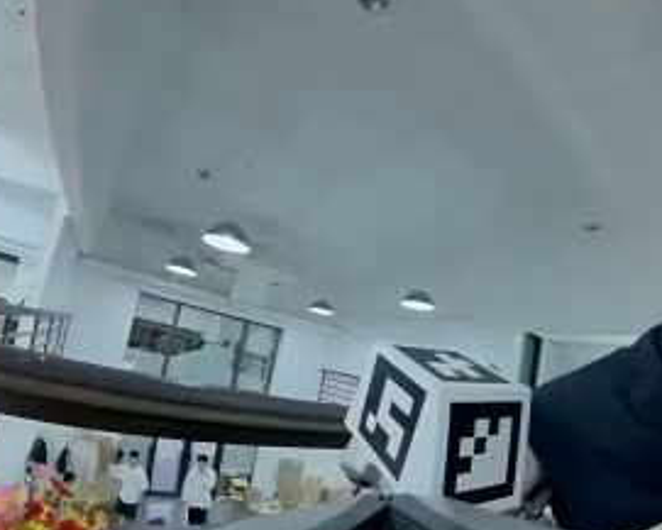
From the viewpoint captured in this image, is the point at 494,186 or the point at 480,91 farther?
the point at 494,186

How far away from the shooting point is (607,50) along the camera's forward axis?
2132 millimetres

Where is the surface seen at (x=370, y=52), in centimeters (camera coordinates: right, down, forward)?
(28.1, -178.0, 291.6)

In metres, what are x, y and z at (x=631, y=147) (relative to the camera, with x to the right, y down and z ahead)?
(2.855, -1.259, 2.867)

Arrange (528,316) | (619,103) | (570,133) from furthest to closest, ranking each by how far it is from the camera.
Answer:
(528,316) → (570,133) → (619,103)

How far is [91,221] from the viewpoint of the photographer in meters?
4.78

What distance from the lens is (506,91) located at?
2884 mm

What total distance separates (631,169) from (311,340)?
7085 millimetres

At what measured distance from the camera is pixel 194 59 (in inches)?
129.97

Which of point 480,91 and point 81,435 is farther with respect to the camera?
point 81,435

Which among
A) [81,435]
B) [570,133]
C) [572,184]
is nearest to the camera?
[570,133]

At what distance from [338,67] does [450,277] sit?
459.4 centimetres

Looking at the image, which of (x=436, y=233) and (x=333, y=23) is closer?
(x=333, y=23)

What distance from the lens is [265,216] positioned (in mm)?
6471

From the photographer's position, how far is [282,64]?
3.23 m

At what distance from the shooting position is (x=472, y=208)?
188.16 inches

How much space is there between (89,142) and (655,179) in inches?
214.96

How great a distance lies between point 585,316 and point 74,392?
5771mm

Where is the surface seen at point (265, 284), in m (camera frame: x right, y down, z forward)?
(-1.273, 0.363, 7.147)

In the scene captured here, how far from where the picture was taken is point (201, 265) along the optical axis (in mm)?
7403

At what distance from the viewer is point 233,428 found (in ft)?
1.80

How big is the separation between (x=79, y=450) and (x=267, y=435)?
8222 millimetres

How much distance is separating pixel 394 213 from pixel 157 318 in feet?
17.62
